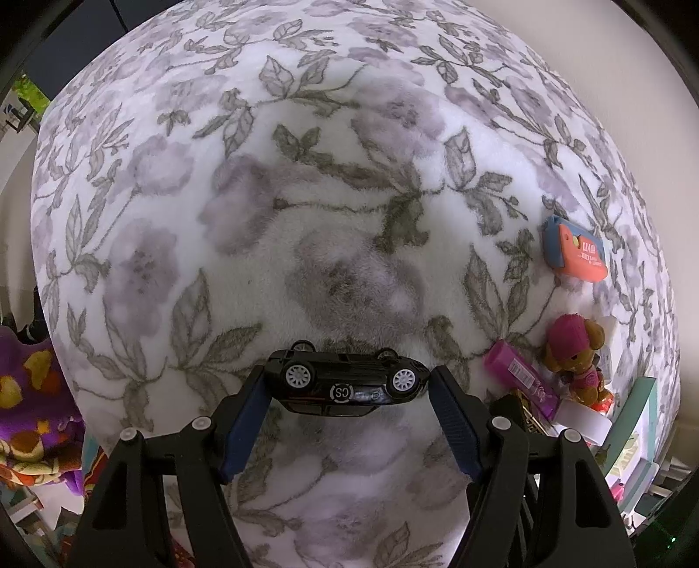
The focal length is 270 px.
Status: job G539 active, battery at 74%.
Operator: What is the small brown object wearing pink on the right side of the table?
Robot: It looks like a small toy bear.
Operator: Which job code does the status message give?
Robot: The status message gives job code G539.
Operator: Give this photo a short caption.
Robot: Gripper holding an upside-down toy car
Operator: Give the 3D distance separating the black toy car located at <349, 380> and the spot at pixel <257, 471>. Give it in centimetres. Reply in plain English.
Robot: That's roughly 8.6cm.
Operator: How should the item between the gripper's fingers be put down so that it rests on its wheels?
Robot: Turn it over so its wheels face down, then lower it gently onto the cloth before opening the fingers.
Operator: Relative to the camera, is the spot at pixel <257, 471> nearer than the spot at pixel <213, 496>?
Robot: No.
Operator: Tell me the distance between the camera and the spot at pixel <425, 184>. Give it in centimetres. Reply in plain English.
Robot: 14.7cm, roughly.
